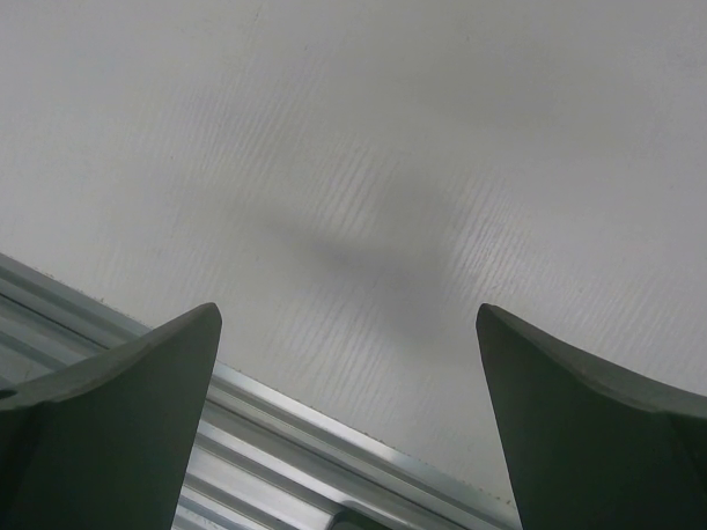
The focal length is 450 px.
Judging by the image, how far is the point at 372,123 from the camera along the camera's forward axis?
0.838 feet

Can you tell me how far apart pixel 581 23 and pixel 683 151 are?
0.286ft

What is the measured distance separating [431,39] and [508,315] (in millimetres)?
180

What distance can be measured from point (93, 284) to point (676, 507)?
30.6 centimetres

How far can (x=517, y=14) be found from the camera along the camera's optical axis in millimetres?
242

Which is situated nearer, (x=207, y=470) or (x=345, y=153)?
(x=345, y=153)

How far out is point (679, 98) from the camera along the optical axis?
23.9 centimetres

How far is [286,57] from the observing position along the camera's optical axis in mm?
256

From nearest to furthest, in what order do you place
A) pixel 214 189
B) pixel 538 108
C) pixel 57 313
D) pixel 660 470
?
1. pixel 660 470
2. pixel 538 108
3. pixel 214 189
4. pixel 57 313

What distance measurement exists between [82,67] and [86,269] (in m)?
0.122

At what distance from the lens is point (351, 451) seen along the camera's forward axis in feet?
0.925

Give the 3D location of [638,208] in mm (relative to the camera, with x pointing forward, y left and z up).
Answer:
(247, -156, 31)

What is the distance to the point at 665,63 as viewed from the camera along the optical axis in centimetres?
23.8

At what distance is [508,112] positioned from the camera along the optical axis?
9.76 inches

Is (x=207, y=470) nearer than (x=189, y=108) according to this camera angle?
No

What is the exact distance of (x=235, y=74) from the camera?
26.0cm

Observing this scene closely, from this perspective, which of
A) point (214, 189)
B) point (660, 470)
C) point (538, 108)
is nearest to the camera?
point (660, 470)

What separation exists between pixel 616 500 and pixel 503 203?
19.9 centimetres

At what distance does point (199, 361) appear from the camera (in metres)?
0.133

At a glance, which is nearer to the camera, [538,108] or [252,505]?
[538,108]

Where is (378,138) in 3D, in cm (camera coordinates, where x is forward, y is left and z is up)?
(25.6, -1.4, 7.2)

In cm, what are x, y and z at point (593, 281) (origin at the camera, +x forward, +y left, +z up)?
(25.4, -13.5, -0.9)

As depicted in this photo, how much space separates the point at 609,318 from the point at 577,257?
0.040 meters
